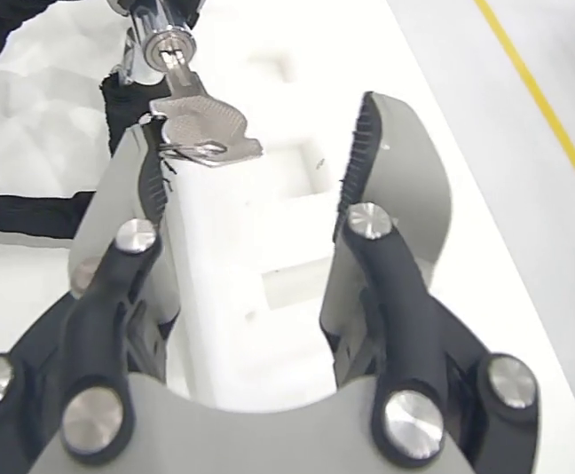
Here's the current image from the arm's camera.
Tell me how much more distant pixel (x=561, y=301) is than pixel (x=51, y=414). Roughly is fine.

1349 millimeters

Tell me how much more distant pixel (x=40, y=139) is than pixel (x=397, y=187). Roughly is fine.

184 millimeters

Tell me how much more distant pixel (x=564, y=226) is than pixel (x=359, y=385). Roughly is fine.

1471 millimeters

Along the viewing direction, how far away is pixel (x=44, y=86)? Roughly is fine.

285 millimeters

